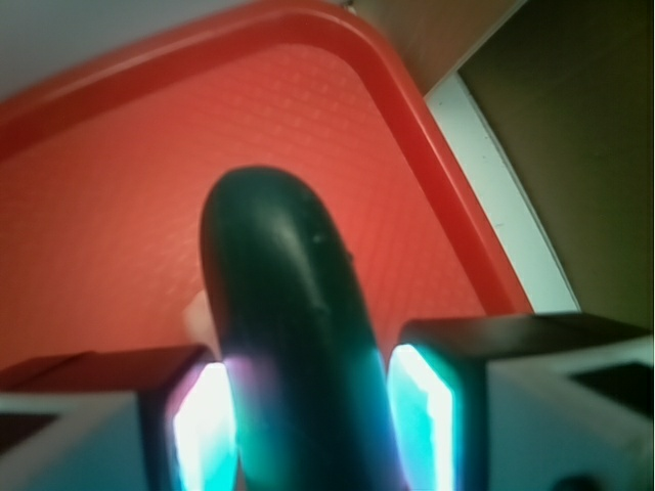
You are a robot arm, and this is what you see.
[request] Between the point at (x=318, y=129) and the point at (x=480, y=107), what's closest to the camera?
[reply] The point at (x=318, y=129).
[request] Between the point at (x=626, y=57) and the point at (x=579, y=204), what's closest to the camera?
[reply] The point at (x=626, y=57).
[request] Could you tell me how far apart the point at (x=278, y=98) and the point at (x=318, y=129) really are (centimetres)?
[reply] Approx. 2.6 centimeters.
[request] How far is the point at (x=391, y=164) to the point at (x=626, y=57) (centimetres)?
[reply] Approx. 11.6 centimeters.
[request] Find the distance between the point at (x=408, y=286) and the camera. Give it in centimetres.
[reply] Approx. 18.0 centimeters.
